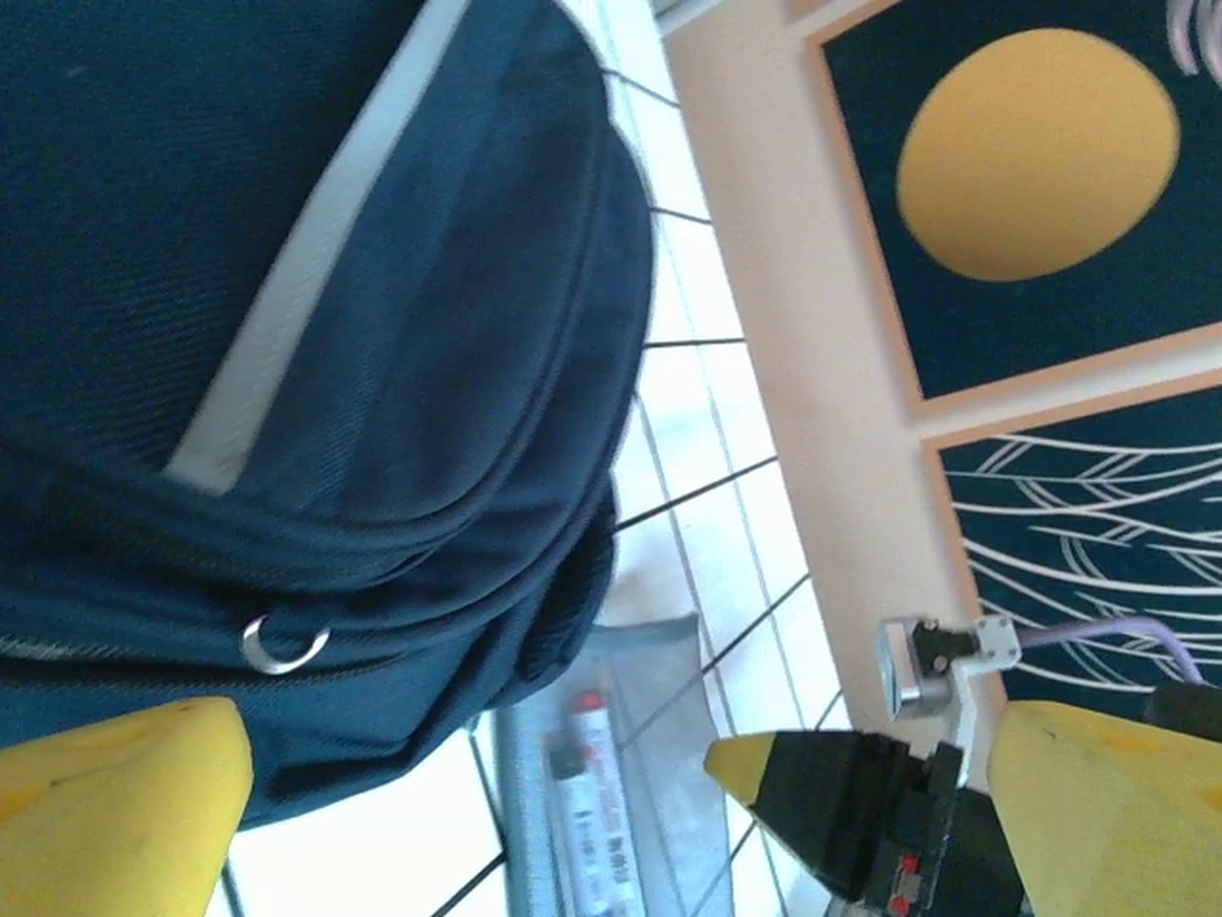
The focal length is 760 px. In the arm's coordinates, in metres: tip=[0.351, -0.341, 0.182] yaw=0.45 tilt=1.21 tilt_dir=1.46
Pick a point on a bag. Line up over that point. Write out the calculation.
Bag: pixel (289, 287)
Going straight down, the gripper lands at: (45, 778)
Error right in the picture ~ -0.023 m (measured parallel to the ground, though from here the point appears right of the landing spot)
Error up in the picture ~ 0.082 m
Picture right, in the arm's axes = (cos(yaw), sin(yaw)) = (cos(0.45), sin(0.45)) = (0.900, 0.435)
Picture up, in the arm's axes = (-sin(yaw), cos(yaw)) = (-0.435, 0.900)
Move = error right * picture right + error up * picture up = -0.023 * (0.900, 0.435) + 0.082 * (-0.435, 0.900) = (-0.056, 0.064) m
Goal = tip + move = (0.351, -0.341) + (-0.056, 0.064) = (0.295, -0.277) m
Distance to move = sqrt((-0.056)**2 + 0.064**2) = 0.085 m
Lined up to begin with (within 0.02 m)? 0.085 >= 0.02, so no
